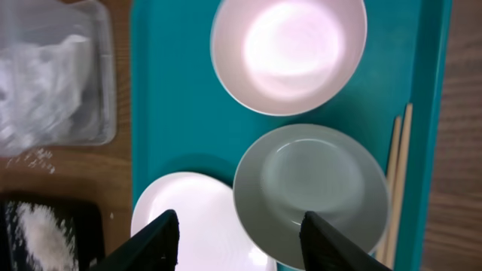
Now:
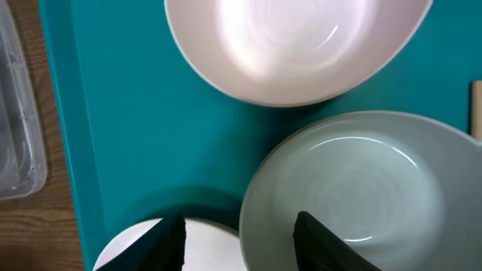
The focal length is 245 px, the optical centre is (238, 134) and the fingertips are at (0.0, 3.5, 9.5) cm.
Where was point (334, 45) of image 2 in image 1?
[315, 78]
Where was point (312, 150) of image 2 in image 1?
[289, 145]
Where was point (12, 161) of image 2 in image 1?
[94, 120]
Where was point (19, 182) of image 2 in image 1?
[96, 135]
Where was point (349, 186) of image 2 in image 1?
[309, 172]
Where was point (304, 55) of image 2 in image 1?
[295, 81]
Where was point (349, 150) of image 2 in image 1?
[312, 149]
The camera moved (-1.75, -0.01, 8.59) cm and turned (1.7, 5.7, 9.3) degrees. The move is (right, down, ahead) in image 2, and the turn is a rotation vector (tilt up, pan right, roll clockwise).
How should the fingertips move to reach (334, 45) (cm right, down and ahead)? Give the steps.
In image 1: (315, 78)
Lens distortion: small
With the camera's turn undone = (315, 78) rotated by (-1.7, -5.7, -9.3) degrees = (280, 77)
Parallax in x = 280 − 334 = -54 px
Pixels from centre = 280 − 238 = 42 px
Depth = (focal length × move right − pixels from centre × move ahead) ÷ parallax = (245 × (-1.75) − 42 × 8.59) ÷ (-54) = (-428.75 − 360.78) ÷ (-54) = -789.53 ÷ (-54) = 14.6 cm
Right of the camera = (x − centre x) × depth ÷ focal length = (334 − 238) × 14.6 ÷ 245 = 5.7 cm
Down from the camera = (y − centre y) × depth ÷ focal length = (45 − 134) × 14.6 ÷ 245 = -5.3 cm
From the fingertips = (right, down, depth) − fingertips = (5.7, -5.3, 14.6) − (0.0, 3.5, 9.5) = (5.7, -8.8, 5.1) cm
If I closed now, would that point be between the fingertips? no
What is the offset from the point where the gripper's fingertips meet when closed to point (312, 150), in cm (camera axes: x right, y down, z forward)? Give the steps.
In image 1: (289, 145)
Lens distortion: small
With the camera's turn undone = (289, 145) rotated by (-1.7, -5.7, -9.3) degrees = (266, 146)
Parallax in x = 266 − 312 = -46 px
Pixels from centre = 266 − 238 = 28 px
Depth = (focal length × move right − pixels from centre × move ahead) ÷ parallax = (245 × (-1.75) − 28 × 8.59) ÷ (-46) = (-428.75 − 240.52) ÷ (-46) = -669.27 ÷ (-46) = 14.5 cm
Right of the camera = (x − centre x) × depth ÷ focal length = (312 − 238) × 14.5 ÷ 245 = 4.4 cm
Down from the camera = (y − centre y) × depth ÷ focal length = (150 − 134) × 14.5 ÷ 245 = 0.9 cm
From the fingertips = (right, down, depth) − fingertips = (4.4, 0.9, 14.5) − (0.0, 3.5, 9.5) = (4.4, -2.6, 5.0) cm
If I closed now, would that point be between the fingertips? no
